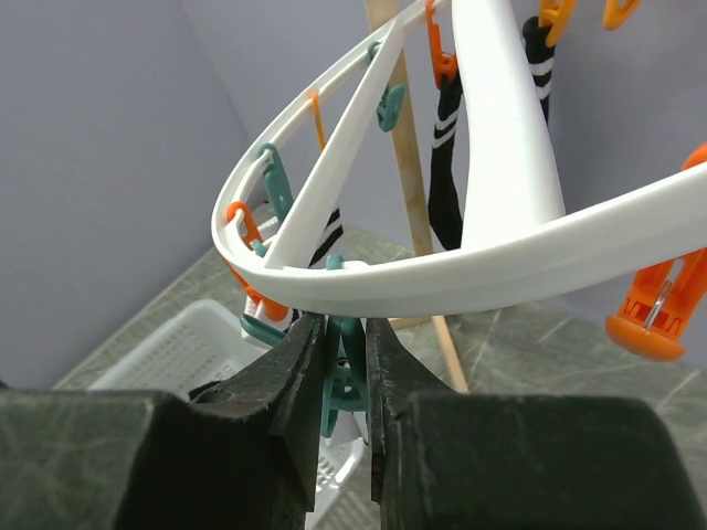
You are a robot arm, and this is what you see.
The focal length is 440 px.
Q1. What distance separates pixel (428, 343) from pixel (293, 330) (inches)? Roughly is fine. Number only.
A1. 21

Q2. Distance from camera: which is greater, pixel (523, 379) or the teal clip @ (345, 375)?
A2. pixel (523, 379)

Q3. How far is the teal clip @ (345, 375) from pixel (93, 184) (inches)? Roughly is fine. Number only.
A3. 29

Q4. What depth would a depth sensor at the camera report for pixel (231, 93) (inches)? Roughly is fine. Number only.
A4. 32

